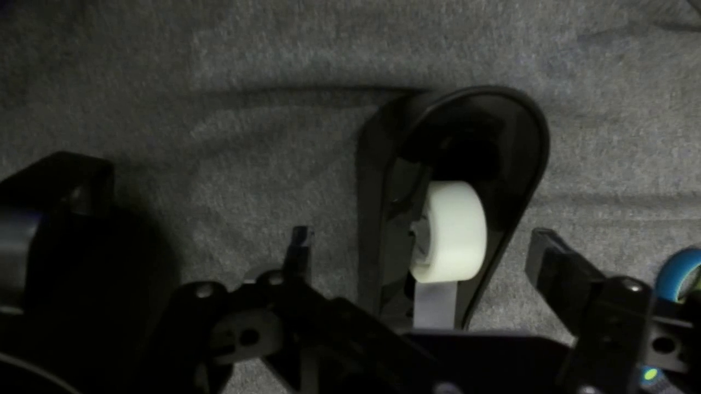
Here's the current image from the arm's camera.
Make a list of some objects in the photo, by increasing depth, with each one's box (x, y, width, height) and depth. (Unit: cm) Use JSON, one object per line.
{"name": "black plastic object", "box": [0, 153, 180, 241], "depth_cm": 13.4}
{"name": "black plastic object", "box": [357, 87, 192, 242], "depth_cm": 14.4}
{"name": "white tape roll", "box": [410, 181, 77, 102], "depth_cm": 15.3}
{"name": "blue tape roll", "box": [655, 248, 46, 54], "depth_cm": 26.5}

